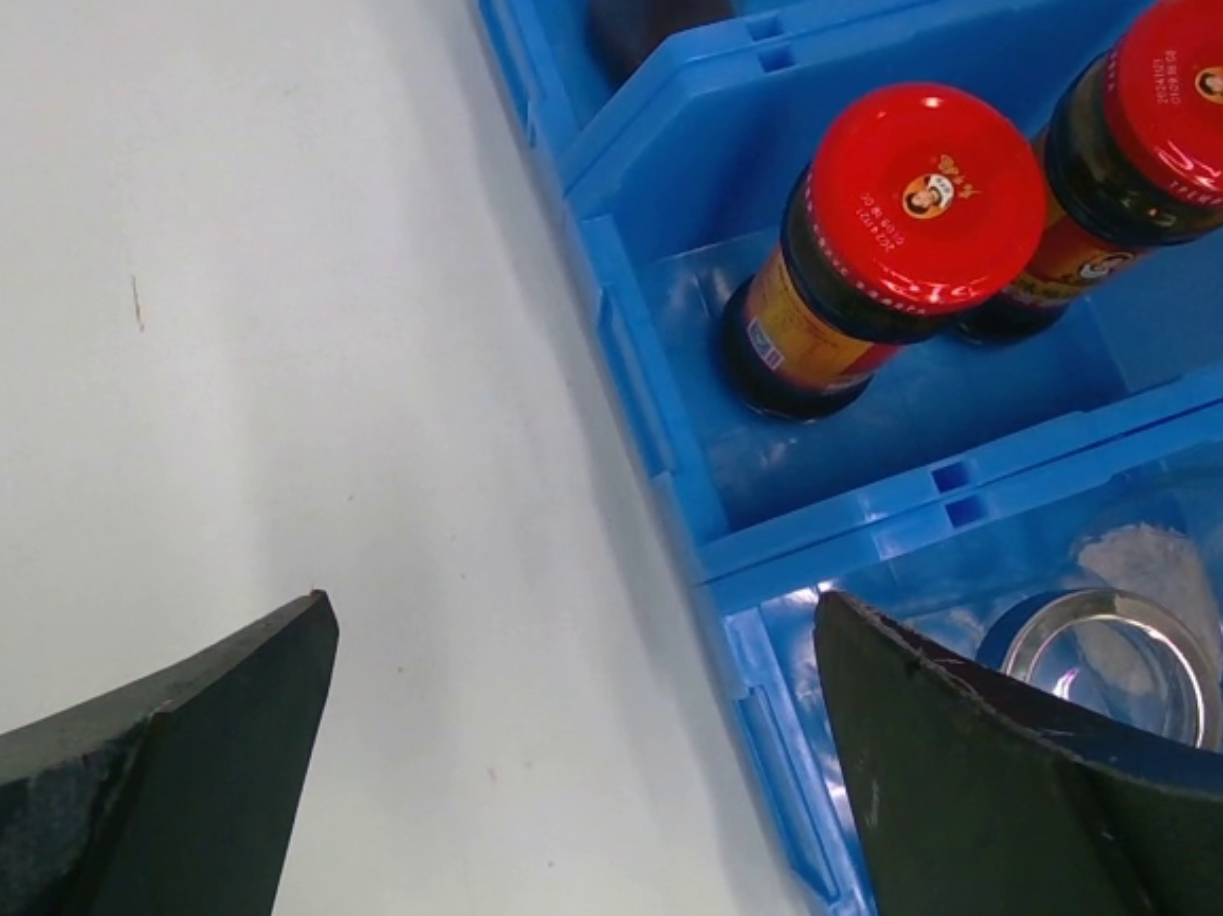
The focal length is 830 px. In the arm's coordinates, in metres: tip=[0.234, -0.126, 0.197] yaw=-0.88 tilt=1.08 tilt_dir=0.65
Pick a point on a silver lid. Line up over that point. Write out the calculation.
Silver lid: at (1107, 658)
Spot straight below the gripper: (545, 650)
Error right in the picture ≈ 0.165 m
Error up in the picture ≈ -0.007 m
Picture right, in the arm's axes = (cos(yaw), sin(yaw)) = (cos(-0.88), sin(-0.88)) = (0.637, -0.771)
Picture up, in the arm's axes = (-sin(yaw), cos(yaw)) = (0.771, 0.637)
Move = error right · picture right + error up · picture up = 0.165 · (0.637, -0.771) + (-0.007) · (0.771, 0.637) = (0.100, -0.132) m
New position = tip + move = (0.234, -0.126) + (0.100, -0.132) = (0.334, -0.258) m
Distance to move = √(0.100² + (-0.132)²) = 0.166 m
Lined up before the move (within 0.02 m)? 0.166 ≥ 0.02, so no
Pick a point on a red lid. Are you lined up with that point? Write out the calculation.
Red lid: at (925, 196)
Spot straight below the gripper: (545, 650)
Error right in the picture ≈ 0.100 m
Error up in the picture ≈ 0.118 m
Picture right, in the arm's axes = (cos(yaw), sin(yaw)) = (cos(-0.88), sin(-0.88)) = (0.637, -0.771)
Picture up, in the arm's axes = (-sin(yaw), cos(yaw)) = (0.771, 0.637)
Move = error right · picture right + error up · picture up = 0.100 · (0.637, -0.771) + 0.118 · (0.771, 0.637) = (0.155, -0.002) m
New position = tip + move = (0.234, -0.126) + (0.155, -0.002) = (0.389, -0.128) m
Distance to move = √(0.155² + (-0.002)²) = 0.155 m
Lined up (within 0.02 m)? 0.155 ≥ 0.02, so no
